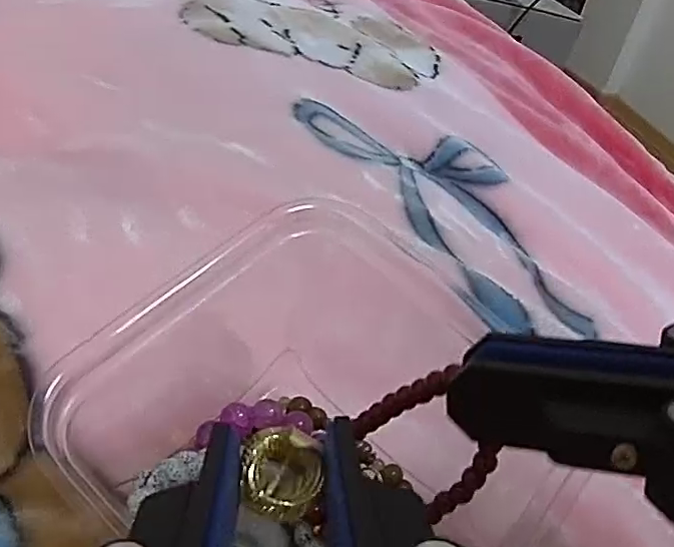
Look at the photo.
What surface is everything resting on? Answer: It's resting on a soft pink blanket with printed pictures on it.
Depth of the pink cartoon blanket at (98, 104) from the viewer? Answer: 11.7 inches.
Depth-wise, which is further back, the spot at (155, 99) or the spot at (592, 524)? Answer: The spot at (155, 99).
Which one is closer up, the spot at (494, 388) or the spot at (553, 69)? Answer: The spot at (494, 388).
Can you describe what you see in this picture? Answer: Two dark gripper jaws are around a shiny gold ring-shaped object above a clear plastic container of beaded jewelry, with another dark device holding a loop of dark red beads.
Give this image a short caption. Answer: Robot grippers sorting beaded jewelry
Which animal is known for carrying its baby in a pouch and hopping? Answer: The kangaroo
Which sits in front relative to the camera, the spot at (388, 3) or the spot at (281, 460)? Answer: The spot at (281, 460).
